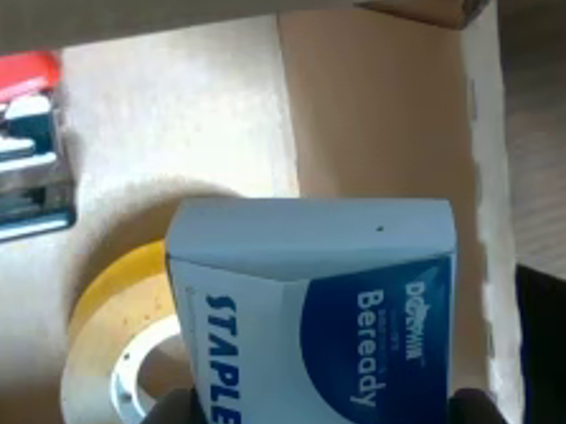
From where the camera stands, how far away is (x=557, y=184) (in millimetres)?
214

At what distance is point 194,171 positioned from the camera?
0.617 feet

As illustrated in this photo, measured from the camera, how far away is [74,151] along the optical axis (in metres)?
0.182

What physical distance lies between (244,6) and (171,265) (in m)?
0.026

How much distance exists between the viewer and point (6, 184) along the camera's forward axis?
0.557 ft

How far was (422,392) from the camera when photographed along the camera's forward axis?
0.083 meters

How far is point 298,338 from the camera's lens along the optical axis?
8.1 centimetres

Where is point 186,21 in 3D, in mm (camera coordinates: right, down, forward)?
(-9, -19, 80)

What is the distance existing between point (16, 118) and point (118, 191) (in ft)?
0.104

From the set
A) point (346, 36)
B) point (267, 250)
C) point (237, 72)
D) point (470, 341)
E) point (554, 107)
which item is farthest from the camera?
point (554, 107)

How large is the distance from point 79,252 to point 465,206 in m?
0.113

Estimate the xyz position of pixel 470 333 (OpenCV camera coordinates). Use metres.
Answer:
(0.023, 0.015, 0.102)

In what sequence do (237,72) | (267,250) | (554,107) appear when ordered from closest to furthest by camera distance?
(267,250)
(237,72)
(554,107)

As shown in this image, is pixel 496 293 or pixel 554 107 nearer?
pixel 496 293

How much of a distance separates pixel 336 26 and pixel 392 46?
0.085 ft

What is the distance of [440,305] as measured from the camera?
0.263ft

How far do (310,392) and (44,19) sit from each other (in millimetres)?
44

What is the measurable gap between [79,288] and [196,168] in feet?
0.124

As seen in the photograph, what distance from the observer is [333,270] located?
7.8cm

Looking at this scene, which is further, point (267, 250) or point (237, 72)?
point (237, 72)

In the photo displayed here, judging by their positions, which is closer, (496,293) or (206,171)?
(496,293)

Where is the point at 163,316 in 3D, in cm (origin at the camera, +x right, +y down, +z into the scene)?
(-2.5, 2.2, 17.9)

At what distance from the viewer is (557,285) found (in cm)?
12.8
